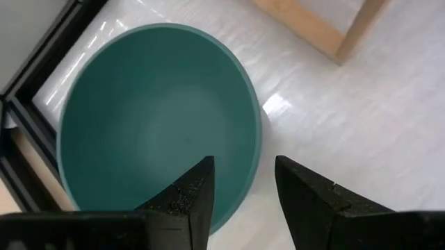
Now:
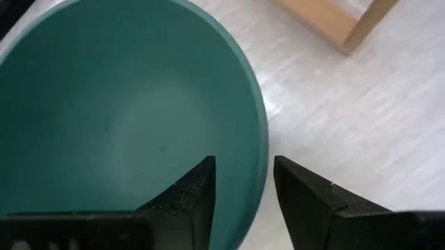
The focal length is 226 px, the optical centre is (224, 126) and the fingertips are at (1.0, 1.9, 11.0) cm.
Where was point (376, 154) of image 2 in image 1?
[364, 149]
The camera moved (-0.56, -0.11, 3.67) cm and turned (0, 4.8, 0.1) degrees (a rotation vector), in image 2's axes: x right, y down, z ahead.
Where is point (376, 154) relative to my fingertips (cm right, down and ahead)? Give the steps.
Match in image 1: (364, 149)
Lens distortion: small
Corrected for the turn = (364, 149) rotated by (0, -4.8, -0.1) degrees = (339, 148)
Disparity in x = 339 − 376 = -37 px
Pixels from centre = 339 − 224 = 115 px
Depth = (focal length × move right − pixels from centre × move ahead) ÷ disparity = (226 × (-0.56) − 115 × 3.67) ÷ (-37) = (-126.56 − 422.05) ÷ (-37) = -548.61 ÷ (-37) = 14.8 cm
Right of the camera ≈ 10.1 cm
Down from the camera ≈ 1.9 cm
Offset = (right, down, depth) − fingertips = (10.1, 1.9, 14.8) − (1.0, 1.9, 11.0) = (9.1, 0.0, 3.8) cm
Is that point where the fingertips would close? no
